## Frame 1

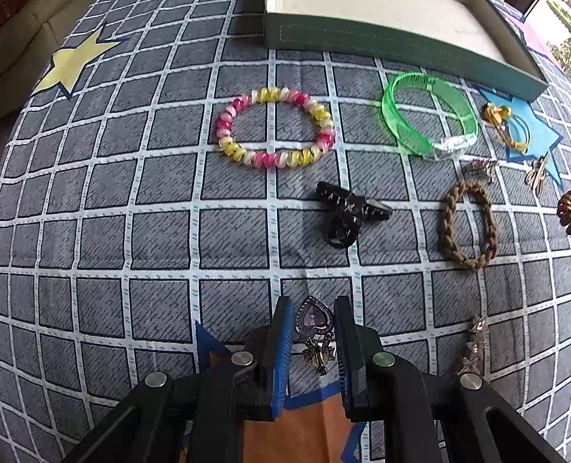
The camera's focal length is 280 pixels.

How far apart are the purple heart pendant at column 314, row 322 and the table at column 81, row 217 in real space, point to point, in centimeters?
Best guess: 15.9 cm.
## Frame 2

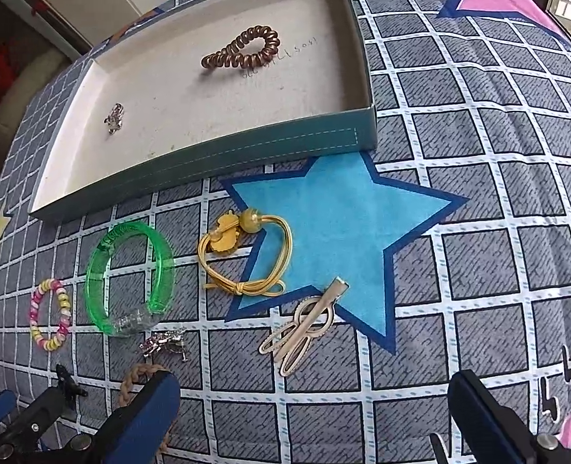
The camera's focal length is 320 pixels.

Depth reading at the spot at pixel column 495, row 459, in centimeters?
I'd say 5.4 cm.
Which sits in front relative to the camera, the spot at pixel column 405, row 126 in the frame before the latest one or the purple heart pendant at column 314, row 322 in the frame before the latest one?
I'd say the purple heart pendant at column 314, row 322 in the frame before the latest one.
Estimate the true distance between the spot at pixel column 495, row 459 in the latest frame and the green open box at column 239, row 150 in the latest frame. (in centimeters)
I get 17.6 cm.
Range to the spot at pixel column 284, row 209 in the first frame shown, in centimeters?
About 15.5 cm.
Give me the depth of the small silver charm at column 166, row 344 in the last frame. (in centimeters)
Its depth is about 17.1 cm.
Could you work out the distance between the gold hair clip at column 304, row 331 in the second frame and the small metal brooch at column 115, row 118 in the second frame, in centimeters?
approx 25.0 cm
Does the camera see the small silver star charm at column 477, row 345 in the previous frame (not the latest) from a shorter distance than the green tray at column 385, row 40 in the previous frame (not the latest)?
Yes.
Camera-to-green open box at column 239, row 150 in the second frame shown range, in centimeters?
It's 17.1 cm away.
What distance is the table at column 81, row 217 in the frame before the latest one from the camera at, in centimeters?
15.1 cm or so.
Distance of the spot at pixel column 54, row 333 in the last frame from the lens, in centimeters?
Its depth is about 21.0 cm.
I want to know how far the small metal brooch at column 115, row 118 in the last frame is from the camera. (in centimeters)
25.0 cm or so.
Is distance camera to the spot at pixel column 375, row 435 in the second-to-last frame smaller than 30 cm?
Yes.
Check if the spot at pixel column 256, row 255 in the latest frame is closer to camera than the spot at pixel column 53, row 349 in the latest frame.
Yes.
